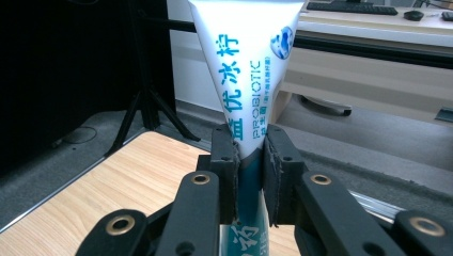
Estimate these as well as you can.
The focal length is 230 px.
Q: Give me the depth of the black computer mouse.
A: Approx. 107.1 cm.
